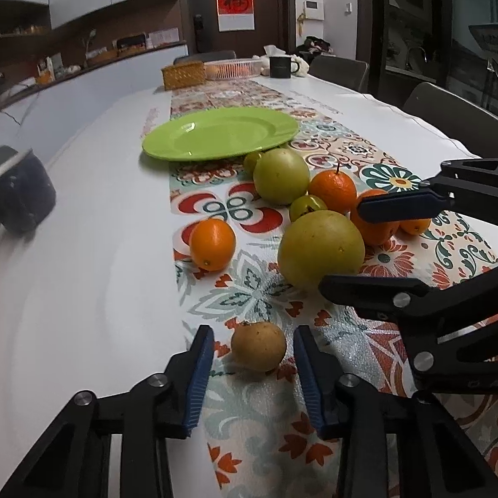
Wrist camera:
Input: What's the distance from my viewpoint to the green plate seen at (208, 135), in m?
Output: Estimated at 0.335 m.
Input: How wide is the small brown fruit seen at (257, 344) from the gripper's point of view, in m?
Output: I'd estimate 0.026 m.
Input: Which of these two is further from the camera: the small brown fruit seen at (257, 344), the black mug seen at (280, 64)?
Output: The black mug lies farther out.
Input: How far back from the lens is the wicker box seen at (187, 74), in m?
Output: 0.722 m.
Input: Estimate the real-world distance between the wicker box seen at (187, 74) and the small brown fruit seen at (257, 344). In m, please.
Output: They're about 0.980 m apart.
